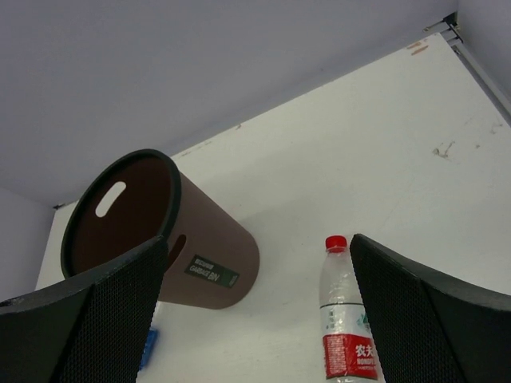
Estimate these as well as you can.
Operator: If the arm reached for the image centre instead of the bottle at x=350, y=353, which way would it be off from the bottle at x=350, y=353, right or left?
Robot: Left
Operator: Where would you grab the bottle at x=350, y=353, its left or right side, to pull it in toward the middle of the image?
Robot: Left
